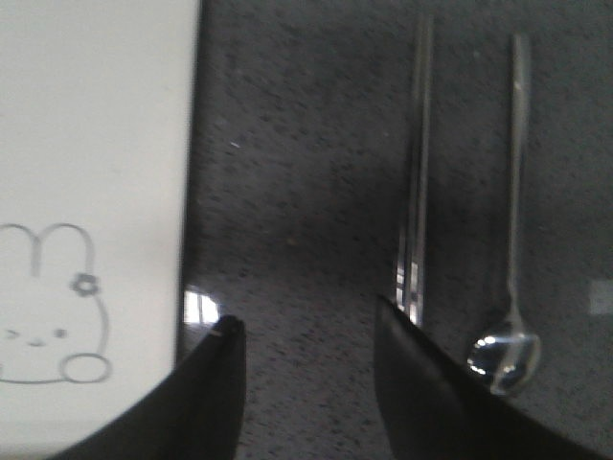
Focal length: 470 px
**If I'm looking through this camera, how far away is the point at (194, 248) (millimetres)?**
Approx. 215 mm

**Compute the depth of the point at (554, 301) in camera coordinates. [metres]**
Approx. 0.237 m

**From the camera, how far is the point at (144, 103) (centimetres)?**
Approx. 20.9 cm

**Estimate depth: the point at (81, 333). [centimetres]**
Approx. 21.0 cm

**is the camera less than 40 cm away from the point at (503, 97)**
Yes

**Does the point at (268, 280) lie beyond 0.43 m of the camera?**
No

